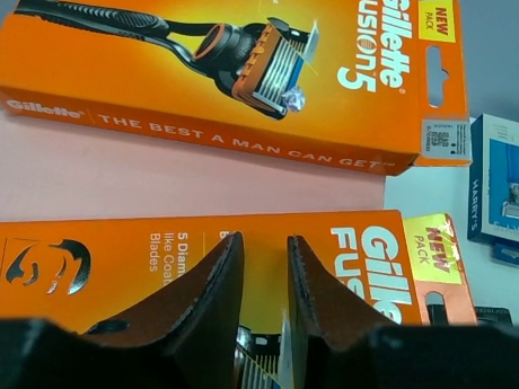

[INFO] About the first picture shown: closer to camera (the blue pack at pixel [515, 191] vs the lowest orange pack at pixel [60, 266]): The lowest orange pack.
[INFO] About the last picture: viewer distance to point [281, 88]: 18.1 cm.
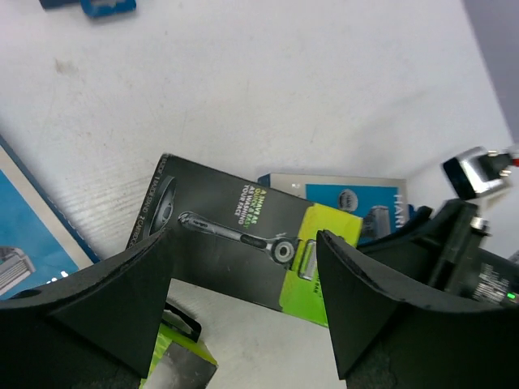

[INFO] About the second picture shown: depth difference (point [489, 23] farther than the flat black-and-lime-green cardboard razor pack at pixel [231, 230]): 29.9 cm.
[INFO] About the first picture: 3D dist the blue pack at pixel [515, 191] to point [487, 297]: 14.9 cm.
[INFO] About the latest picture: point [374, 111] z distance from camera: 43.6 cm.
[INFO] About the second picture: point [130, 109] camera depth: 31.8 cm.
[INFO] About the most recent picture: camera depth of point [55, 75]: 29.5 cm.
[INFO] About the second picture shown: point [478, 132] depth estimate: 51.7 cm.
